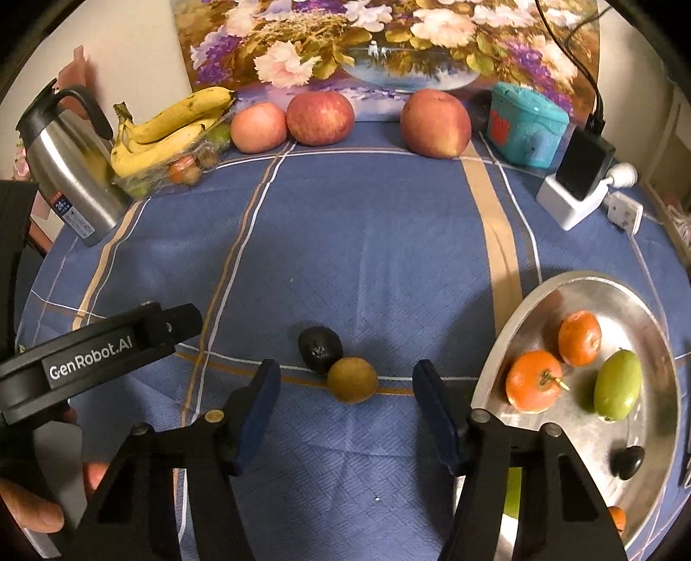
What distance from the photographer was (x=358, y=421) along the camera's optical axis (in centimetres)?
13.8

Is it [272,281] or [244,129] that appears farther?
[244,129]

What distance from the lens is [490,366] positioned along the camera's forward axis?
0.372 ft

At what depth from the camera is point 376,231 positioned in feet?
0.644

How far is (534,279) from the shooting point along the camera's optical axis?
0.525 feet

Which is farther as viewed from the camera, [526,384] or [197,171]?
[197,171]

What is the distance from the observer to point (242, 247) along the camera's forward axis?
0.681ft

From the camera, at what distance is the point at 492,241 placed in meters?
0.176

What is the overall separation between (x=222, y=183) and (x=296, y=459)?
28.0cm

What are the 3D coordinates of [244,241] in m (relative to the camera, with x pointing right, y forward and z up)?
(-0.084, 0.210, 0.046)

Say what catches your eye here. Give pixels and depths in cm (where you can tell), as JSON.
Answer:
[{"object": "green oval fruit", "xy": [616, 385]}, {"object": "small dark fruit", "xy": [627, 462]}, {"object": "blue plaid-clothed table", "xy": [367, 242], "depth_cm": 19.2}, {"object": "small round brown-green fruit", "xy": [352, 379], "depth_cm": 13.1}, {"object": "shallow silver metal dish", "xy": [531, 298], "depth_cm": 12.6}]

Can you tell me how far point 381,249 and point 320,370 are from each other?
0.315ft

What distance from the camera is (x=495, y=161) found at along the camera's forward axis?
23.0cm

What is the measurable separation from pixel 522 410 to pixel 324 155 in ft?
0.934

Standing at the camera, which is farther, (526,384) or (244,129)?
(244,129)

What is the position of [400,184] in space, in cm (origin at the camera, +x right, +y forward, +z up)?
(5.1, 22.0, 10.1)

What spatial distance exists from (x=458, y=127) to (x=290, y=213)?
180 millimetres

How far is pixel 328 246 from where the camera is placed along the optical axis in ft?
0.641
